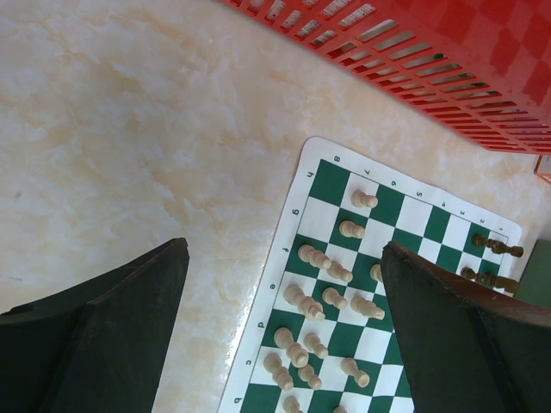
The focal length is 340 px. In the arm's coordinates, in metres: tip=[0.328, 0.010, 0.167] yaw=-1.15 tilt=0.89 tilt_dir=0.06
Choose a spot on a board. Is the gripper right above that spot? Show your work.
Board: pixel (416, 214)
Spot straight below the gripper: (213, 221)
Error right in the image ≈ 0.223 m
Error up in the image ≈ -0.002 m
Image right, in the arm's axes = (cos(yaw), sin(yaw)) = (cos(-1.15), sin(-1.15)) = (0.408, -0.913)
Image up, in the arm's axes = (-sin(yaw), cos(yaw)) = (0.913, 0.408)
Move = error right * image right + error up * image up = 0.223 * (0.408, -0.913) + (-0.002) * (0.913, 0.408) = (0.089, -0.204) m
Target = tip + move = (0.328, 0.010) + (0.089, -0.204) = (0.417, -0.194) m
Distance to move = sqrt(0.089^2 + (-0.204)^2) = 0.223 m
Lined up (within 0.02 m)? 0.223 >= 0.02, so no
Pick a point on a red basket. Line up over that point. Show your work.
Red basket: pixel (467, 62)
Spot straight below the gripper: (213, 221)
Error right in the image ≈ 0.146 m
Error up in the image ≈ 0.112 m
Image right, in the arm's axes = (cos(yaw), sin(yaw)) = (cos(-1.15), sin(-1.15)) = (0.408, -0.913)
Image up, in the arm's axes = (-sin(yaw), cos(yaw)) = (0.913, 0.408)
Move = error right * image right + error up * image up = 0.146 * (0.408, -0.913) + 0.112 * (0.913, 0.408) = (0.162, -0.088) m
Target = tip + move = (0.328, 0.010) + (0.162, -0.088) = (0.490, -0.078) m
Distance to move = sqrt(0.162^2 + (-0.088)^2) = 0.184 m
Lined up to begin with (within 0.02 m)? 0.184 >= 0.02, so no
